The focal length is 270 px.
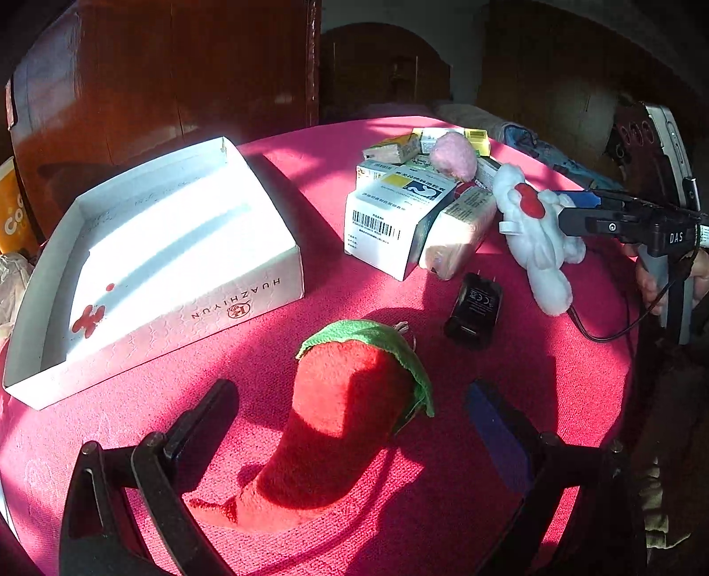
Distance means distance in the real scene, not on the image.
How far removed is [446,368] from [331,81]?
6.368 feet

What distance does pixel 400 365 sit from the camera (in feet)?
0.317

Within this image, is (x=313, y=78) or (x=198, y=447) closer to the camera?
(x=198, y=447)

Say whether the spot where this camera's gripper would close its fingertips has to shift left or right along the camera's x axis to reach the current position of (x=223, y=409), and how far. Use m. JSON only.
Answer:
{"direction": "left", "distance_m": 0.049}

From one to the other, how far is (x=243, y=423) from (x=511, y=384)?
0.150 m

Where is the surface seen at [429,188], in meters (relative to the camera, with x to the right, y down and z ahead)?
(0.055, -0.079, 0.178)

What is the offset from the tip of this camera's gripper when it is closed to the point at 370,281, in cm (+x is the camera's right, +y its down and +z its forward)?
(1.3, -4.7, 5.4)

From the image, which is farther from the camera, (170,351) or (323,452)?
(170,351)

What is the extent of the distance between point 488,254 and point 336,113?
150.9 cm

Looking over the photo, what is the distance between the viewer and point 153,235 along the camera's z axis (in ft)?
0.690

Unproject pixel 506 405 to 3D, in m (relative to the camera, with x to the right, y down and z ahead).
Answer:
(0.055, 0.037, 0.080)

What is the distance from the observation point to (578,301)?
0.180m

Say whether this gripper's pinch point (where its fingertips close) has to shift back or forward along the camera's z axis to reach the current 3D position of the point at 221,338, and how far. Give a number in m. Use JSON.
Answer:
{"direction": "forward", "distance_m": 0.019}

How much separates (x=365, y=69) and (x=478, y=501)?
2234 millimetres

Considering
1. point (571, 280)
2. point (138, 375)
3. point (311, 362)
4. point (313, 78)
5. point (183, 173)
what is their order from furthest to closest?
point (313, 78)
point (183, 173)
point (571, 280)
point (138, 375)
point (311, 362)

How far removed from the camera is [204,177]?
0.293 metres

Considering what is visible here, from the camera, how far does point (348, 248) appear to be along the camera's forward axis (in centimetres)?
19.1

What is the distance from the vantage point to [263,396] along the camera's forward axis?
12.9 centimetres

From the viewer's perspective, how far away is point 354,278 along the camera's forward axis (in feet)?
0.610

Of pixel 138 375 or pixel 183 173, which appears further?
pixel 183 173

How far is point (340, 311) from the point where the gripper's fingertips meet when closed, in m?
0.047

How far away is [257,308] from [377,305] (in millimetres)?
74

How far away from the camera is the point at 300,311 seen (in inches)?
6.52

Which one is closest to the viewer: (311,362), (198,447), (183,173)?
(198,447)

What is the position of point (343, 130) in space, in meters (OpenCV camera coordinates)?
(-0.015, -0.311, 0.434)

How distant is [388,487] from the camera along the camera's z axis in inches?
4.00

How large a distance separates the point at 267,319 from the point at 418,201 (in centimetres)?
12.1
